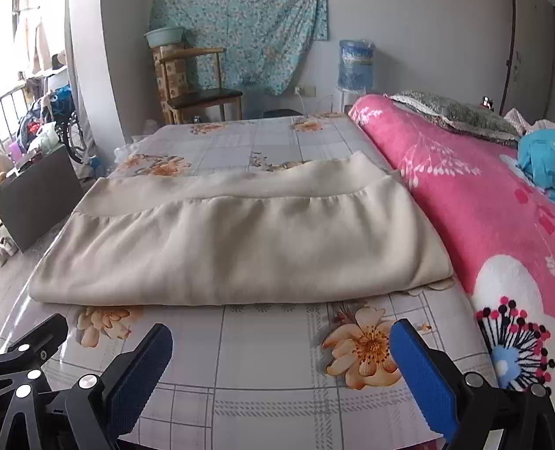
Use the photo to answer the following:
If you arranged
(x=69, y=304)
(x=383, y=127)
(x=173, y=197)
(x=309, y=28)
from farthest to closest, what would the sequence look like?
(x=309, y=28) → (x=383, y=127) → (x=173, y=197) → (x=69, y=304)

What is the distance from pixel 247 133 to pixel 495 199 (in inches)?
22.05

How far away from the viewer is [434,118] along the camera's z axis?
0.623 metres

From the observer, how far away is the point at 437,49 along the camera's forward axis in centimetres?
152.6

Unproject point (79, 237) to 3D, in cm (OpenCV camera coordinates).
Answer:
(-27.6, 1.1, 30.2)

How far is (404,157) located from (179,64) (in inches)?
71.69

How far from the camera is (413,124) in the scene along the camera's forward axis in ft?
1.920

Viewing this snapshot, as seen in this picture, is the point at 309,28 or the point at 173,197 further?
the point at 309,28

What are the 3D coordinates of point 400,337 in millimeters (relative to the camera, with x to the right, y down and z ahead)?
(52, 46, 98)

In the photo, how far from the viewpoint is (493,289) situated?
21.8cm

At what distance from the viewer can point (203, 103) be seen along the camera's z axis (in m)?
1.348

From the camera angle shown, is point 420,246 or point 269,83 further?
point 269,83

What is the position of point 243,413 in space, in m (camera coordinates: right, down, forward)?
(-0.027, 0.143, 0.169)

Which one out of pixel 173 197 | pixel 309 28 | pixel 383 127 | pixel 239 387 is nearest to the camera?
pixel 239 387

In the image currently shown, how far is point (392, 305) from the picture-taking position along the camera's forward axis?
23.7 centimetres

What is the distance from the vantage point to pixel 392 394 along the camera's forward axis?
0.560ft

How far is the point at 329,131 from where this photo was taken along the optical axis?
62.5 centimetres

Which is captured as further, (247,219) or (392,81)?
(392,81)

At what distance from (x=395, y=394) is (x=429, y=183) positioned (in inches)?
13.42

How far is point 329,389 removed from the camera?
18.2 cm

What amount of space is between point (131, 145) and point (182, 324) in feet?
5.420

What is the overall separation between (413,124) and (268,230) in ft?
1.747

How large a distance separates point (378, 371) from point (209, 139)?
0.605 m
